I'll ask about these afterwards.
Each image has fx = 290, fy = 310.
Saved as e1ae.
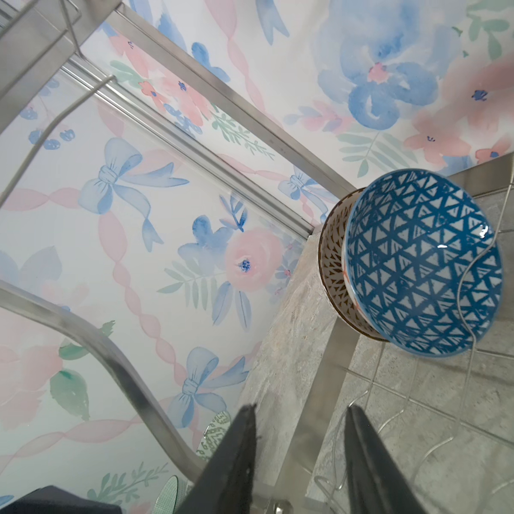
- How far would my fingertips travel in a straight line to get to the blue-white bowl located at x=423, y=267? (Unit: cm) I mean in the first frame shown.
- 17.8 centimeters
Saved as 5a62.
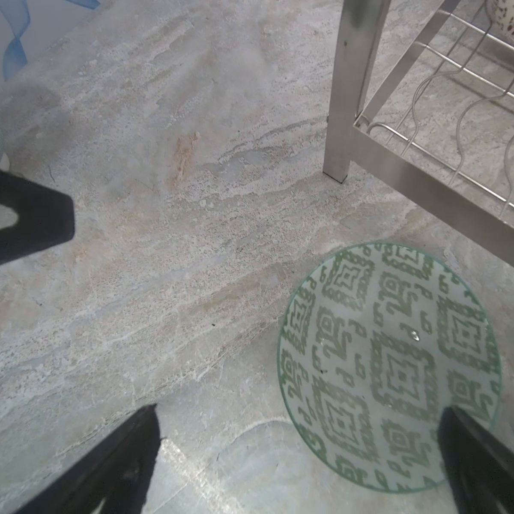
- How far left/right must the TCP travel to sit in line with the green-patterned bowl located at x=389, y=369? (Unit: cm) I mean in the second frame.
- 6.5 centimeters right
